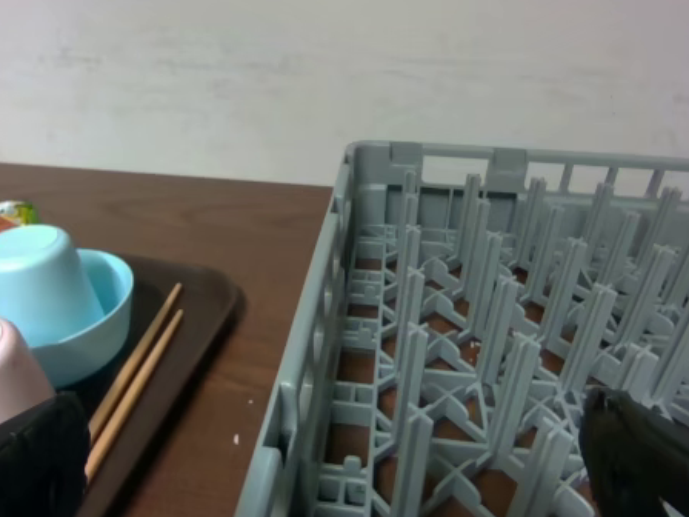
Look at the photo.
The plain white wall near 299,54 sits 0.549 m from the camera.
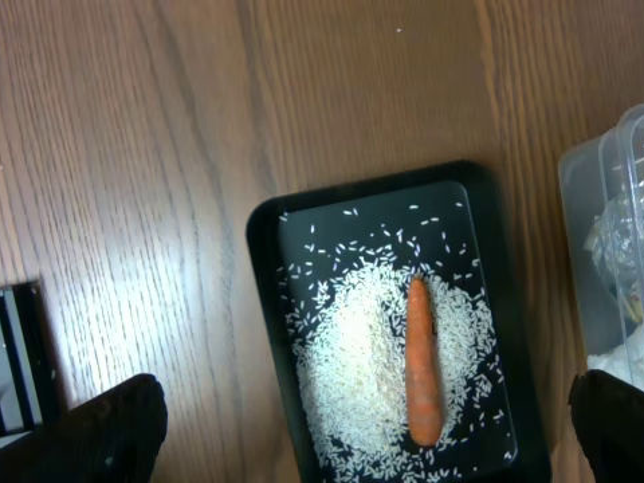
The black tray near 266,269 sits 0.353 m from the camera.
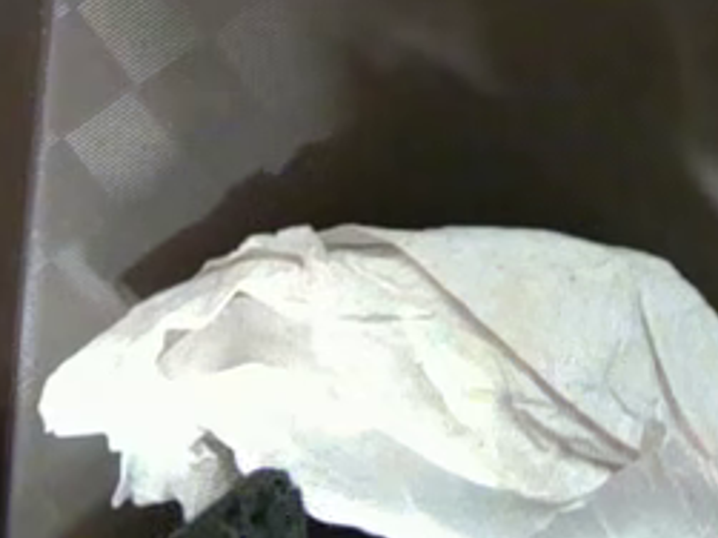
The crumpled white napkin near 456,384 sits 0.103 m from the camera.
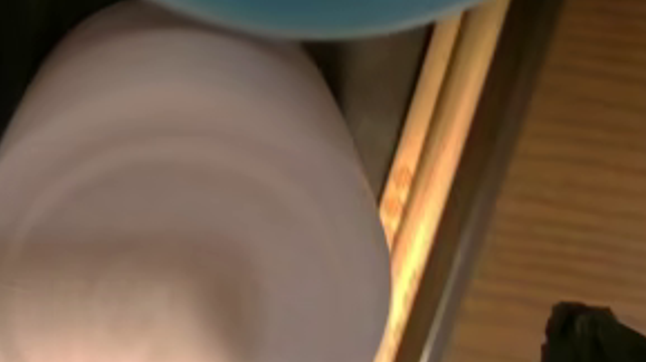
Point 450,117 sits 0.173 m from the camera.
